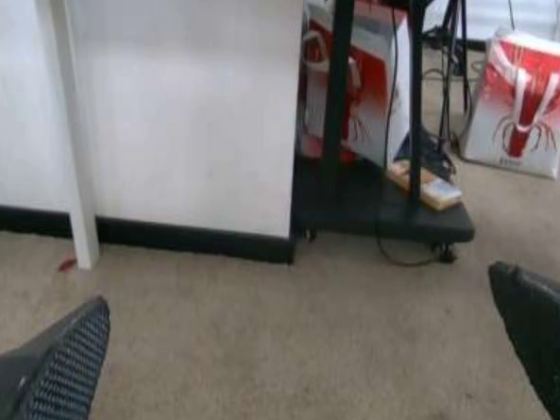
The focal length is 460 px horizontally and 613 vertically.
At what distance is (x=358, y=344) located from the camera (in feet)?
2.760

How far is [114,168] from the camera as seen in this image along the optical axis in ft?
3.143

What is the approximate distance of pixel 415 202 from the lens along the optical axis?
1097 mm

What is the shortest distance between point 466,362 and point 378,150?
0.462m

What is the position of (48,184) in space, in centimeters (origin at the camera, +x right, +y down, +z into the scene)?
(-50.4, -4.1, 98.6)

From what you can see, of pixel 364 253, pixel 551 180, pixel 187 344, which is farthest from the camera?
pixel 551 180

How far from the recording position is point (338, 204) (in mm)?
1072

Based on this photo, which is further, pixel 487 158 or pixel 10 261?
pixel 487 158

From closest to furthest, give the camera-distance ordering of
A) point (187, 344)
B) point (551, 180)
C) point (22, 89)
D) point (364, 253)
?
1. point (187, 344)
2. point (22, 89)
3. point (364, 253)
4. point (551, 180)

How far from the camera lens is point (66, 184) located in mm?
877

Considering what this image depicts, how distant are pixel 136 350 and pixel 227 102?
0.389m

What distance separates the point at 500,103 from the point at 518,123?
0.233 ft

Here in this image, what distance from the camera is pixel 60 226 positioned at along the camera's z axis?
1010 millimetres

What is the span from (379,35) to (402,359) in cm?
51.7

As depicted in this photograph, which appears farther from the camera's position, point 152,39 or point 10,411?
point 152,39

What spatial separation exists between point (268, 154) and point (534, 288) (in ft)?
2.766

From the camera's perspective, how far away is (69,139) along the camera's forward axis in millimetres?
839

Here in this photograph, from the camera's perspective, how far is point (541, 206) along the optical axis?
1.339 m

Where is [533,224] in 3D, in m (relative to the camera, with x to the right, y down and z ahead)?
(0.677, 0.032, 1.256)

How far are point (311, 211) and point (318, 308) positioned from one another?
193 mm

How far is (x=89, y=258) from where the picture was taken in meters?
0.940

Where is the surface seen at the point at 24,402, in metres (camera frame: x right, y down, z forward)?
(-0.046, 0.026, 0.078)
